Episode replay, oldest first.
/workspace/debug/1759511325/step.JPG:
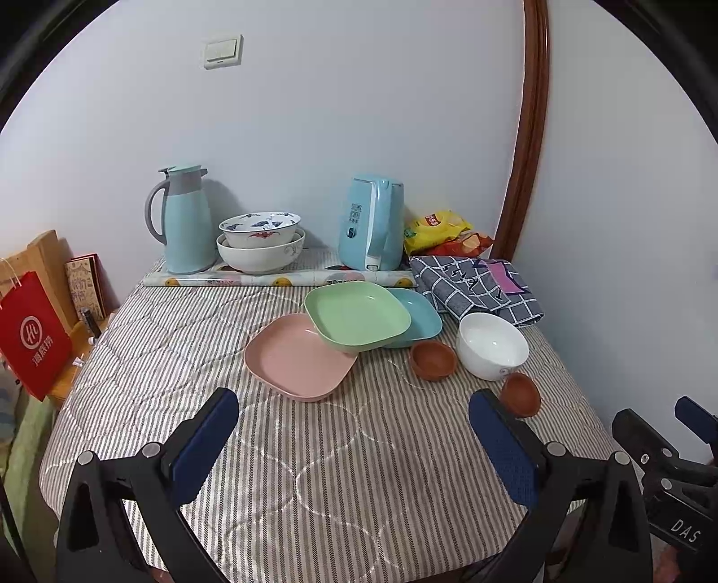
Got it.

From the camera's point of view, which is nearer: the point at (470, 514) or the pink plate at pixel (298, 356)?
point at (470, 514)
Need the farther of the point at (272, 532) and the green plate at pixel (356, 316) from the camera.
green plate at pixel (356, 316)
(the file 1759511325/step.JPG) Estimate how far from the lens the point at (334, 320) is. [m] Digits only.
0.417
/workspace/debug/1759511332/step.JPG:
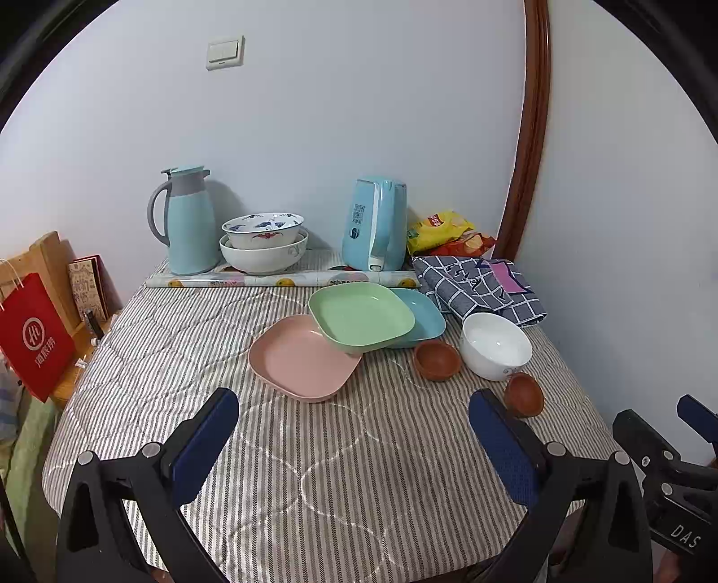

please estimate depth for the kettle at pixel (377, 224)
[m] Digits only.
0.485
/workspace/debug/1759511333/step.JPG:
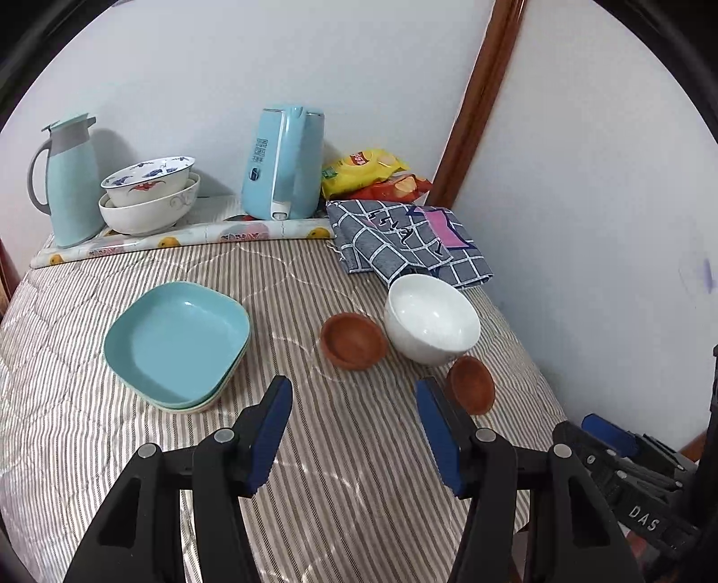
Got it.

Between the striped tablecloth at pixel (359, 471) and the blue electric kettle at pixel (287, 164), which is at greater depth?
blue electric kettle
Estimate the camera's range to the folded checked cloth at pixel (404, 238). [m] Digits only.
0.445
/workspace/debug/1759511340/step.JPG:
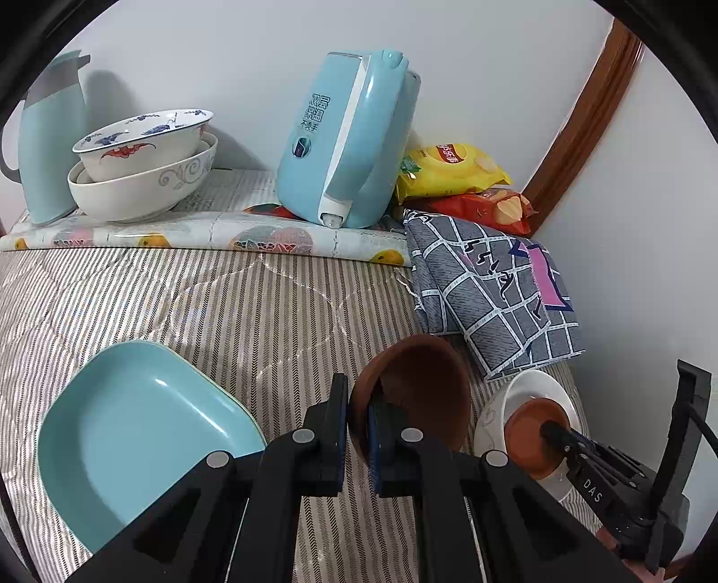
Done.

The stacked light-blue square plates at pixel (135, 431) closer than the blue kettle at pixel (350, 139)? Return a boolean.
True
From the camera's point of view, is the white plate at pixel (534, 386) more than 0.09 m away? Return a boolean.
True
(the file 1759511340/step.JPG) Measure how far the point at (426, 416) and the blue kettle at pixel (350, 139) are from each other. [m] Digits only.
0.196
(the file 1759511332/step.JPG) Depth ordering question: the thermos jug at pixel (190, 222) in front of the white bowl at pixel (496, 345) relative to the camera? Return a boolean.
False
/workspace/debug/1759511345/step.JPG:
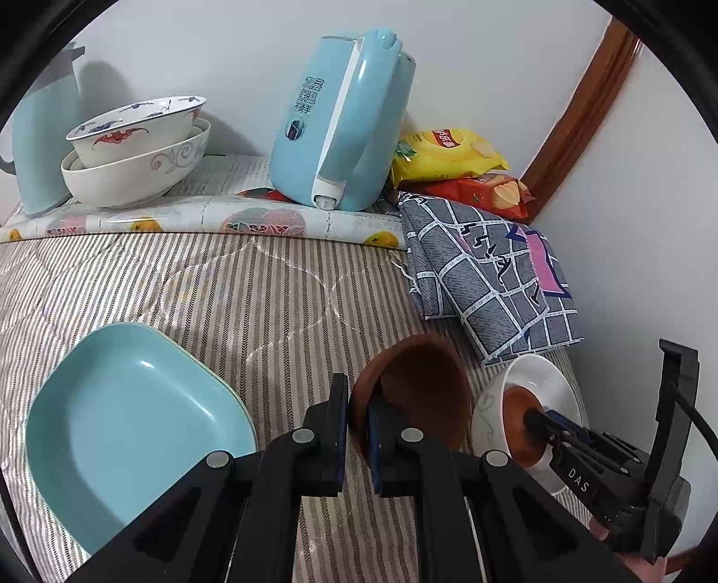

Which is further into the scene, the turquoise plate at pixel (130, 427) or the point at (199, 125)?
point at (199, 125)
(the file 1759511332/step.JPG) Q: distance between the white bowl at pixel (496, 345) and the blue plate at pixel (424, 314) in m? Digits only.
0.140
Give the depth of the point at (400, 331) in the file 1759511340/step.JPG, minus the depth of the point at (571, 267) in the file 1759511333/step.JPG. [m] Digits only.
-0.141
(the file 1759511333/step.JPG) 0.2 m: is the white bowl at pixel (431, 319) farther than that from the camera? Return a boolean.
True
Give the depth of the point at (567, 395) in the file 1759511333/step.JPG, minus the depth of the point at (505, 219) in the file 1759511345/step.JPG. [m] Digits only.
0.118
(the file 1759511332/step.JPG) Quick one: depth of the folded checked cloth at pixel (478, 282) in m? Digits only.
0.537
